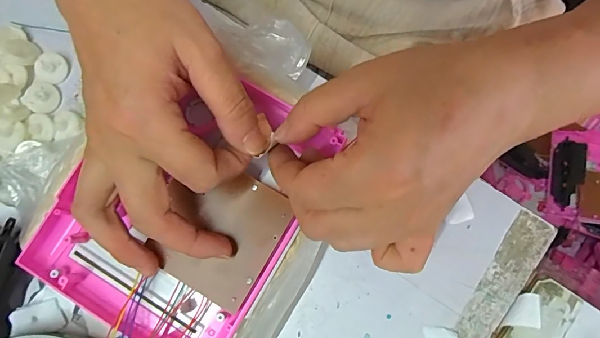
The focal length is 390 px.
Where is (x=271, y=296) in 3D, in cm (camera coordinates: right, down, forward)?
(-1.7, 7.5, 23.0)

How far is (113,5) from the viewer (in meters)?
0.174

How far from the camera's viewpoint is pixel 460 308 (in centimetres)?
25.4

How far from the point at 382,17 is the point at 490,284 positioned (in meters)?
0.229

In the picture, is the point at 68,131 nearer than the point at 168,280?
No

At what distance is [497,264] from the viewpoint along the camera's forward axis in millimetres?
256

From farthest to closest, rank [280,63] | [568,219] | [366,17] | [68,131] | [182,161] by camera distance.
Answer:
[568,219], [366,17], [68,131], [280,63], [182,161]

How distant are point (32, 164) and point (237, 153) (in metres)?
0.161

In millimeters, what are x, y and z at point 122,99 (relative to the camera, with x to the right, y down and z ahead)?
(-77, -30, 169)

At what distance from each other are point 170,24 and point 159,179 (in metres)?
0.073

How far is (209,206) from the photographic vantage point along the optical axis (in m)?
0.232

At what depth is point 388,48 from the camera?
0.370 meters

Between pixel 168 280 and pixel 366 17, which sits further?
pixel 366 17

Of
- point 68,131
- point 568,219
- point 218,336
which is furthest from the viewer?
point 568,219

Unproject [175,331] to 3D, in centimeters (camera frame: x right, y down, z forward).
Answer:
(-7.3, 9.6, 23.0)

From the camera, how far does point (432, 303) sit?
0.255 m

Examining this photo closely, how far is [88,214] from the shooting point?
0.650ft

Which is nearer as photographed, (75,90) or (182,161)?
(182,161)

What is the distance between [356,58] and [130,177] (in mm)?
236

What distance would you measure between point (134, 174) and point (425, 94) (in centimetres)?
13.8

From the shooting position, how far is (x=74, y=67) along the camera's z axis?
0.297 m

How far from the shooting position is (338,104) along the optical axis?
0.185 m

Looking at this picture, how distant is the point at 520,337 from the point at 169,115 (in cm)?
23.9
